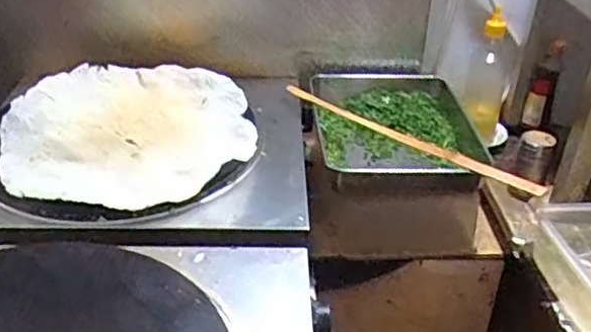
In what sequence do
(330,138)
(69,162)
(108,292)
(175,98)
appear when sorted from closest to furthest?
(108,292), (69,162), (175,98), (330,138)

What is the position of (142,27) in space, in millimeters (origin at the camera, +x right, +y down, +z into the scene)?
(-273, -247, 1161)

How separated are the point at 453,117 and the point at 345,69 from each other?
208 millimetres

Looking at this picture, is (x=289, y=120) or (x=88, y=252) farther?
(x=289, y=120)

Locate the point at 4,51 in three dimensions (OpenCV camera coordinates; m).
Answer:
(-0.507, -0.200, 1.125)

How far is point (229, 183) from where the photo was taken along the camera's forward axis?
2.893ft

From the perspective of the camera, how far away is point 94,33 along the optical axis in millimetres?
1163

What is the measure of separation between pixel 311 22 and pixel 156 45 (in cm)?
28.2

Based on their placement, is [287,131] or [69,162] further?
[287,131]

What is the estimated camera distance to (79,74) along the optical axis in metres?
0.99

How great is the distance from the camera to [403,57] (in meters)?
1.16

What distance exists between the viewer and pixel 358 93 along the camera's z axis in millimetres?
1153

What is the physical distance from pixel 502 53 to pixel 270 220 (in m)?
0.58

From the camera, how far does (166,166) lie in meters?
0.85

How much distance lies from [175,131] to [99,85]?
170mm

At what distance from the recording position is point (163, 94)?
1.00 metres

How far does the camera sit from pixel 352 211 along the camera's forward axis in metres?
0.99

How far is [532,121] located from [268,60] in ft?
1.64

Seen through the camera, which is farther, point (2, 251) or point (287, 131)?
point (287, 131)

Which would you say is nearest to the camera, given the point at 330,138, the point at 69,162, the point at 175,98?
the point at 69,162

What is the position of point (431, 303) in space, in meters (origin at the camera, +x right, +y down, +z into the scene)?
(0.212, 0.215, 1.034)

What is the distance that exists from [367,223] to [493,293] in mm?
213

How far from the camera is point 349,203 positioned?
3.193ft
